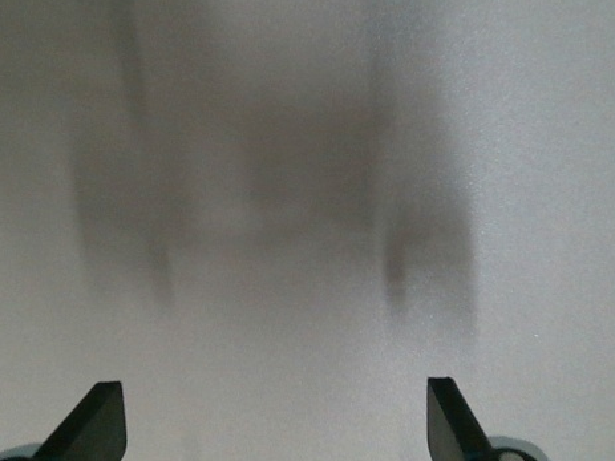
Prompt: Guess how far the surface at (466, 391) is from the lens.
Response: 0.206 m.

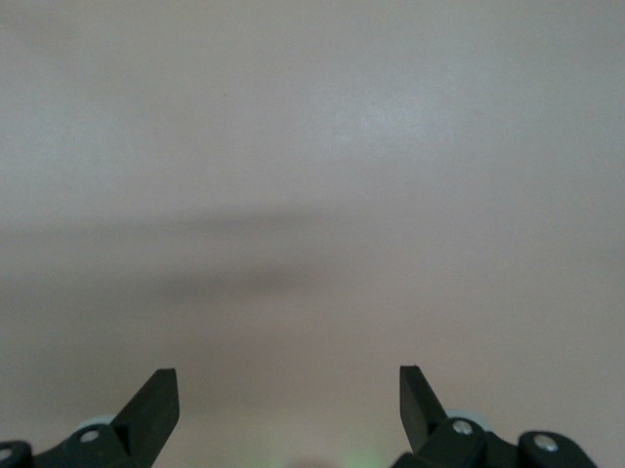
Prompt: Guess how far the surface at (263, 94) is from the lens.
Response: 0.560 m.

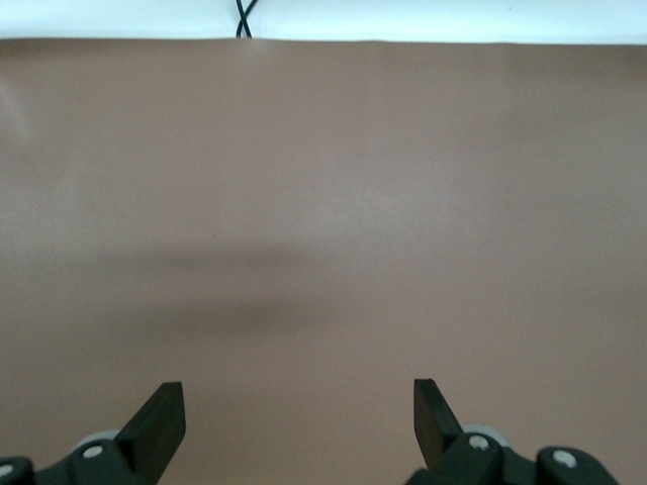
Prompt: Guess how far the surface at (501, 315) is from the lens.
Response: 0.587 m.

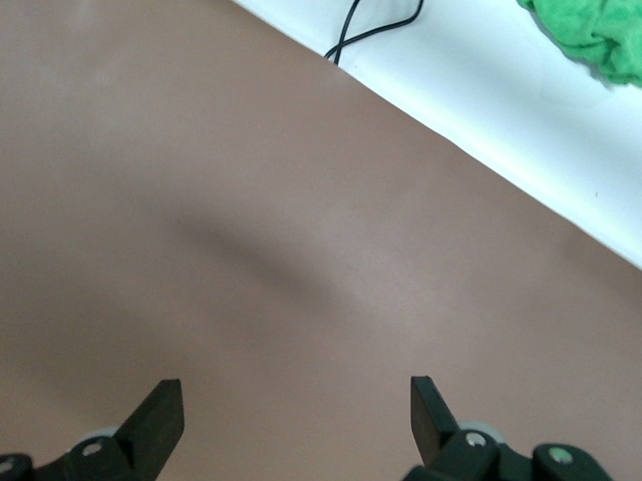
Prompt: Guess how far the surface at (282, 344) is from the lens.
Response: 0.498 m.

